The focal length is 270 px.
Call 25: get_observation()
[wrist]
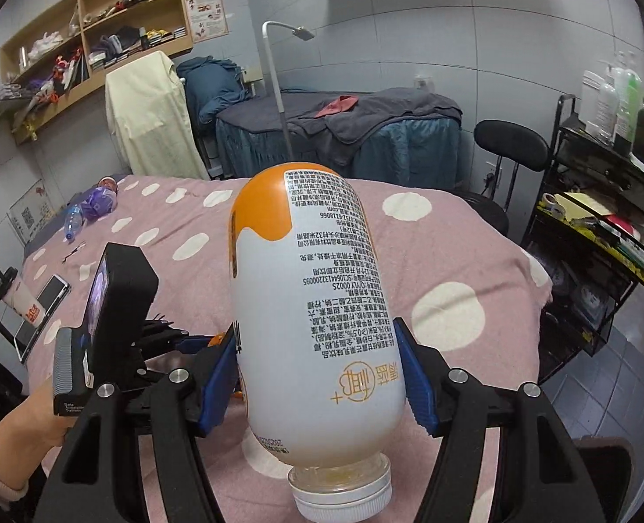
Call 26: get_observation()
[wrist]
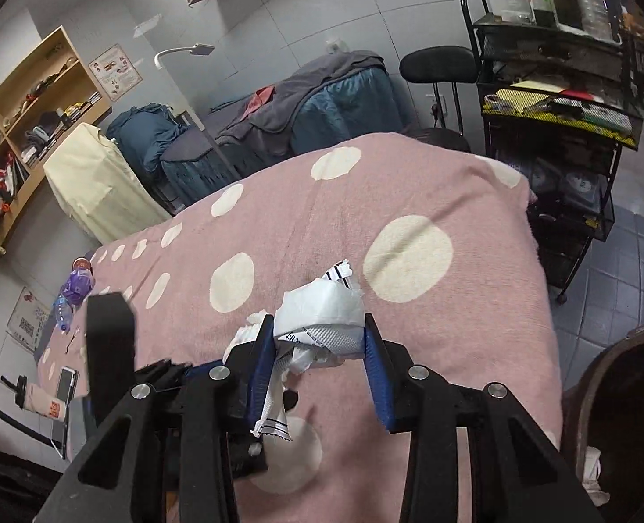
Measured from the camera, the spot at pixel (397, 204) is 224 mm away.
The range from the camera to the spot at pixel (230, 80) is 1592 mm.
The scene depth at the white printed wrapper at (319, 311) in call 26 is 108 mm.
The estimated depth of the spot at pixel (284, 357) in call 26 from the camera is 116 mm.
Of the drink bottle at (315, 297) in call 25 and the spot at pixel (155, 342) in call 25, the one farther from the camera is the spot at pixel (155, 342) in call 25.
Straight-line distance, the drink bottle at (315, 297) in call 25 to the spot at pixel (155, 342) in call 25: 203 mm.
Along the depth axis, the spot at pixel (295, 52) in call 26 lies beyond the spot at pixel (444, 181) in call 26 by 884 mm.
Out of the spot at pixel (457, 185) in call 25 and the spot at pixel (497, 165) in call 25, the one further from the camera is the spot at pixel (457, 185) in call 25.
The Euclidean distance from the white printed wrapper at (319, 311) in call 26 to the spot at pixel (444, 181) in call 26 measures 184 mm.
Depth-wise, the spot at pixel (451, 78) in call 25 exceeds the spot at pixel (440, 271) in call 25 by 631 mm.
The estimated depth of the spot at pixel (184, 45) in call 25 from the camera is 1158 mm.
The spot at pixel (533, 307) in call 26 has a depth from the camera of 136 mm.
